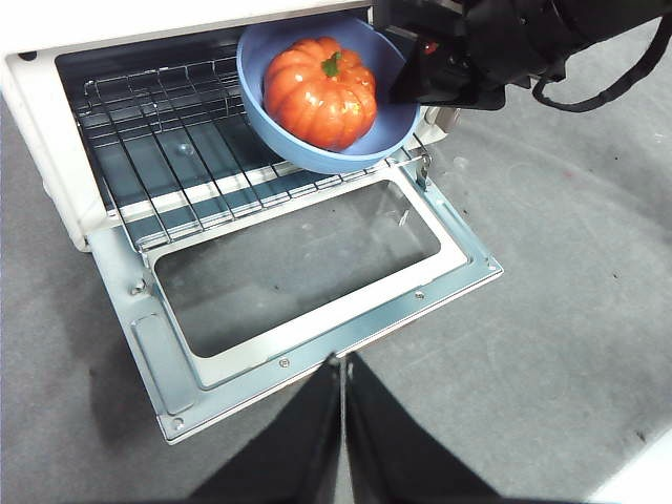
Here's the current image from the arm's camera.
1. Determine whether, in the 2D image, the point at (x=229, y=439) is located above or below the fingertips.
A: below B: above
A
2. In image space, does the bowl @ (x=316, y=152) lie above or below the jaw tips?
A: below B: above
B
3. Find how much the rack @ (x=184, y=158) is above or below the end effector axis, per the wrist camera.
0.002 m up
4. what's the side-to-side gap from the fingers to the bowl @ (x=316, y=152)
0.019 m left
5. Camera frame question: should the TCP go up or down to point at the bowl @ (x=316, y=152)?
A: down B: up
B
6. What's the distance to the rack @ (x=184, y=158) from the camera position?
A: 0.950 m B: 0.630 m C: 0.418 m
C
